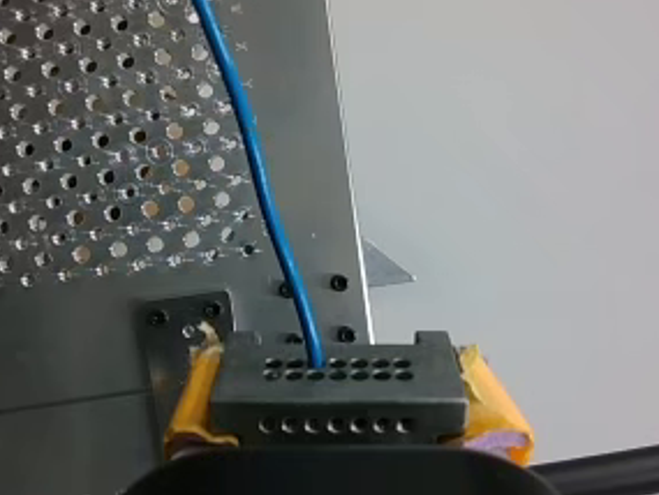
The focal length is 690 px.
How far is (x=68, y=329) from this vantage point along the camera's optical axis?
1.254ft

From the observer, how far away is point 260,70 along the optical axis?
0.388 meters

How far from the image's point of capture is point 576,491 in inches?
17.14

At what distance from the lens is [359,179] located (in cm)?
41.5

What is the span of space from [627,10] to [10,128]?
0.363 meters

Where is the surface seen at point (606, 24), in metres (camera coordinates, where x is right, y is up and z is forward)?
(0.167, 0.134, 0.428)

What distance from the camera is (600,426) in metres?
0.447

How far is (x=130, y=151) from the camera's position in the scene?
15.06 inches

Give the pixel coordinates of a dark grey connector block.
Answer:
[341,385]

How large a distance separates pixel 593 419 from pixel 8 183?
0.379 metres

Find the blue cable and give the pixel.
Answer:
(260, 188)

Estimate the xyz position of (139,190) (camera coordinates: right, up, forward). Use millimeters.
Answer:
(-104, 31, 383)

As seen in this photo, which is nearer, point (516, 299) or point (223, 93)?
point (223, 93)

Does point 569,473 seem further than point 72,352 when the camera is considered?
Yes

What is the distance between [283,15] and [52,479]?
287mm

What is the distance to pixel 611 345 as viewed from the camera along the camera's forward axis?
44.2cm

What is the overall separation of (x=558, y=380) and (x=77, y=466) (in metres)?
0.294

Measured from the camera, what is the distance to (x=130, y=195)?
38.6 cm
